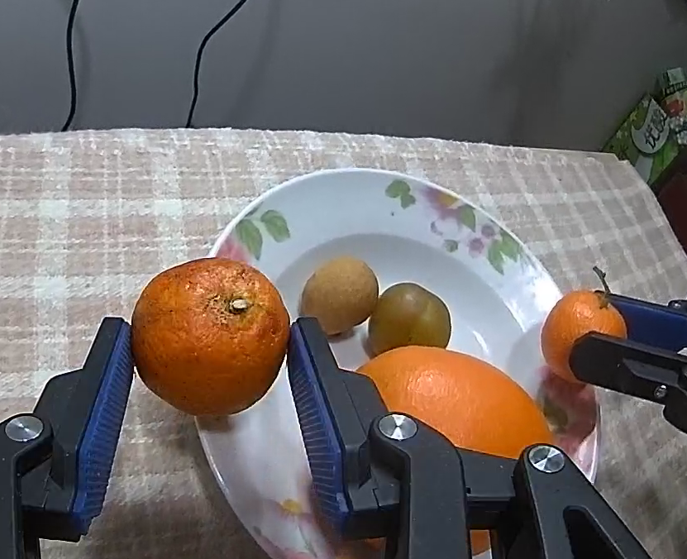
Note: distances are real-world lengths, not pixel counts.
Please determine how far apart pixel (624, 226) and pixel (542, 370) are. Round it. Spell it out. twenty-three centimetres
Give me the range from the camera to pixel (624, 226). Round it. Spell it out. thirty-eight centimetres
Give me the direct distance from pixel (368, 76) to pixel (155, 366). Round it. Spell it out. forty-five centimetres
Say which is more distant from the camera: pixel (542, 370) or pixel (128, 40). pixel (128, 40)
